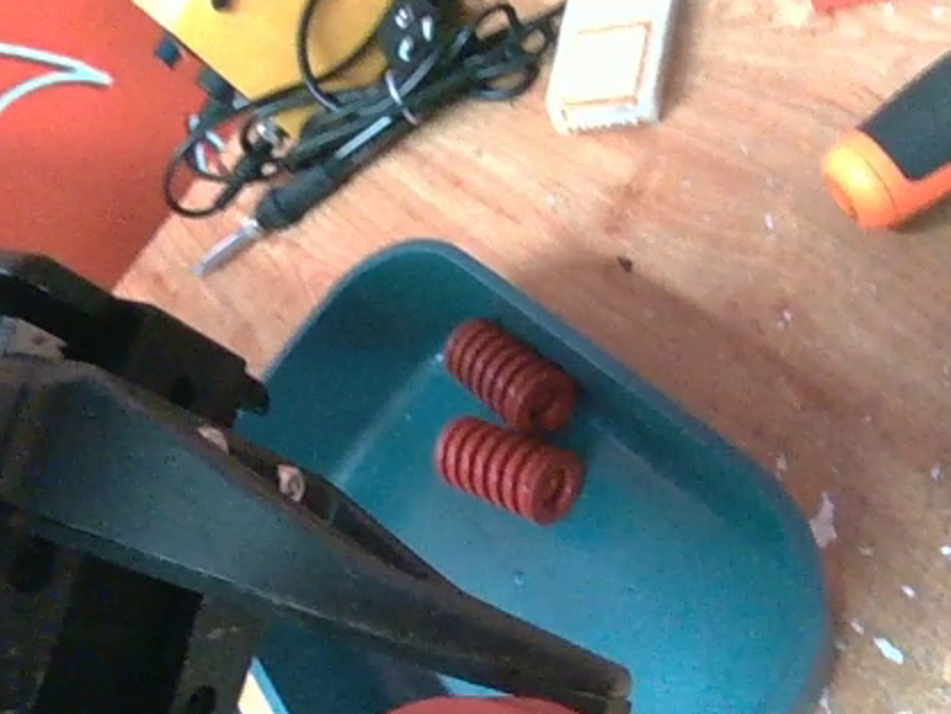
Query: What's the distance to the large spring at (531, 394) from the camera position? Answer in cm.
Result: That's 33.9 cm.
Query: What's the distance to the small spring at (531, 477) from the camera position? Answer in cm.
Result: That's 32.0 cm.
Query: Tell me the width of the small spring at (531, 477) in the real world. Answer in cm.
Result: 2.8 cm wide.
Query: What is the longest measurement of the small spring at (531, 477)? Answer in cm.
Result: Around 5.7 cm long.
